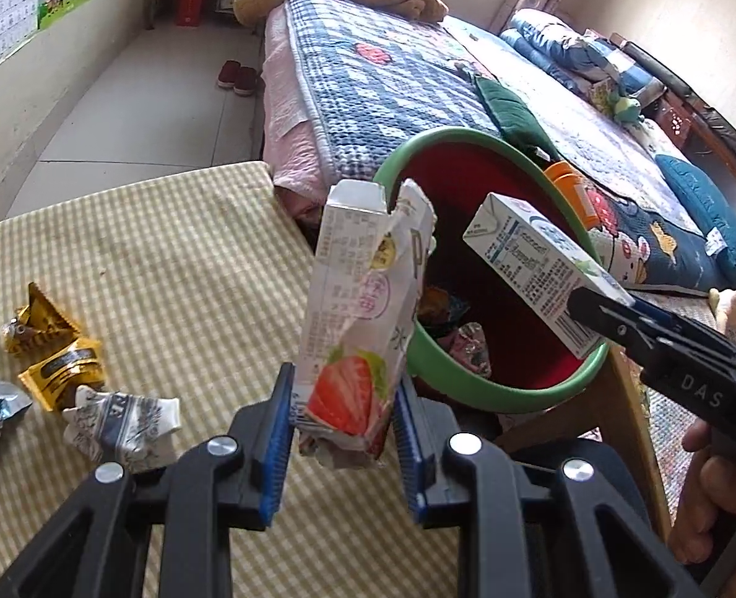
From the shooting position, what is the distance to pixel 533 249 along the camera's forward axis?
0.657 feet

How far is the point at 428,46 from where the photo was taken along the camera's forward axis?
877 mm

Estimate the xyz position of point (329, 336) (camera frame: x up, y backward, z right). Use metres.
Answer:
(-0.010, -0.100, -0.010)

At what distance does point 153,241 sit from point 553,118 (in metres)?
1.068

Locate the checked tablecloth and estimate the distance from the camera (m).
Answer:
[163, 236], 0.297 m

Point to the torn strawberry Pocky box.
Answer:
[358, 323]

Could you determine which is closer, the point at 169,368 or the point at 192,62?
the point at 169,368

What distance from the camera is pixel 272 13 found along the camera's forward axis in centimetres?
93.1

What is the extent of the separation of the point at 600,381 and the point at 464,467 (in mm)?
319

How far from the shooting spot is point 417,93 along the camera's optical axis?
1.895 feet

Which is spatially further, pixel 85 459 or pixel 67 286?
pixel 67 286

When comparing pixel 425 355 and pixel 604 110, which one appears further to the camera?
pixel 604 110

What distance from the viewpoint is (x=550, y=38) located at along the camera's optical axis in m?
1.408

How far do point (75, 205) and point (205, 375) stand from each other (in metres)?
0.217

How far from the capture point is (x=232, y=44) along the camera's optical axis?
1532mm

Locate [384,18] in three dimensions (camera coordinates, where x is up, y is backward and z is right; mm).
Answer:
(843, -927, 64)

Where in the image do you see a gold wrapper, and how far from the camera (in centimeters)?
(66,373), 17.5 centimeters

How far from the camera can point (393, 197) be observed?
272 mm

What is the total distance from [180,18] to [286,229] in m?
2.119

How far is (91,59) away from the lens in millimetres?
946
